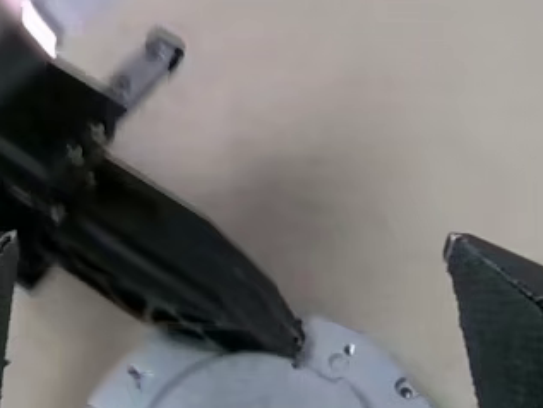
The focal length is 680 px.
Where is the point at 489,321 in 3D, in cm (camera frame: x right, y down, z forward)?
(2.8, 1.5, 9.7)

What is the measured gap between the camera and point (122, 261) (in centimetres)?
17.2

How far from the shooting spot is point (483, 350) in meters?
0.099

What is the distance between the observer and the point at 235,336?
17.5cm

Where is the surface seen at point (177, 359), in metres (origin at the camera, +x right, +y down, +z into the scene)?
(-0.024, 0.040, 0.177)

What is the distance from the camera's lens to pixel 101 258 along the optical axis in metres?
0.172

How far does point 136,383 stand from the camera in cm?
17.4

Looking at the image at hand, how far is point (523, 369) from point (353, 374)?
9.3cm

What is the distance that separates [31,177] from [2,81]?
2.5 centimetres

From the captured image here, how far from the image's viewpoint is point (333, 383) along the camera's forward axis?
0.568ft

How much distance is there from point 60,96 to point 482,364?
11.9 cm

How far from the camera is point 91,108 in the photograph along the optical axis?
172 millimetres

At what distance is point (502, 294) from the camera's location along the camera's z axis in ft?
0.307

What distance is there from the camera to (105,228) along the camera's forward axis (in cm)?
17.1

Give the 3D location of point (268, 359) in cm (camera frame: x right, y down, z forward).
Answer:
(-0.1, 3.9, 17.6)
